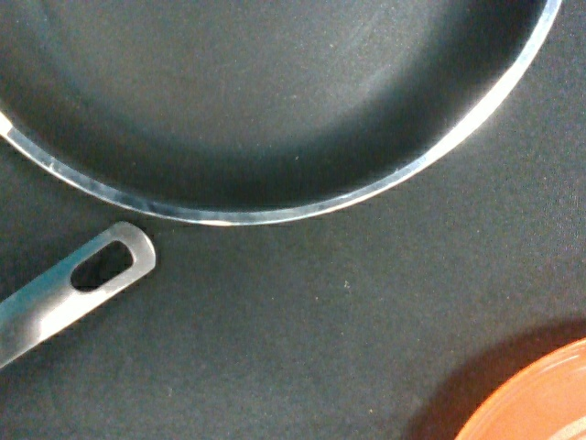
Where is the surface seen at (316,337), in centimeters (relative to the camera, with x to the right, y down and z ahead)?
(0.9, 4.8, 23.1)

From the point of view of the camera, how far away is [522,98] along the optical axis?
8.96 inches

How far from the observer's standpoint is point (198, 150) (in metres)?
0.227

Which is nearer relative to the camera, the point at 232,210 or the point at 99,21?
the point at 232,210

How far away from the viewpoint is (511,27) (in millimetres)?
201

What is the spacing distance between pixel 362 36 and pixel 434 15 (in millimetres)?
30

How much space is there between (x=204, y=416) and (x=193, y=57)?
0.148 meters

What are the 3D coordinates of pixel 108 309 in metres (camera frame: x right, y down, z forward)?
(-0.077, 0.037, 0.233)

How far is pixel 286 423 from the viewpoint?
23.1 centimetres

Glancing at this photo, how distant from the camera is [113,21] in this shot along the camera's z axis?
23.1cm

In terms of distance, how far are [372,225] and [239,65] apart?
86mm

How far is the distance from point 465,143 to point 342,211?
0.187 ft

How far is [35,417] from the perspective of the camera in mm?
234

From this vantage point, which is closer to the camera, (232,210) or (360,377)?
(232,210)

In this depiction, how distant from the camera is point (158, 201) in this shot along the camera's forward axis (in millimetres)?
195

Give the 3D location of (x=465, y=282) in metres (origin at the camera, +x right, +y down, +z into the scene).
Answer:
(0.070, 0.025, 0.229)

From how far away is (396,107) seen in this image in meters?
0.224

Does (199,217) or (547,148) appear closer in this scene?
(199,217)

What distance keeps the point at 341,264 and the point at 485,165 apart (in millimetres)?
71

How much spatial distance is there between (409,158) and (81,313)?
0.140 meters

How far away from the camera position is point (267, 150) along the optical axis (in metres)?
0.227
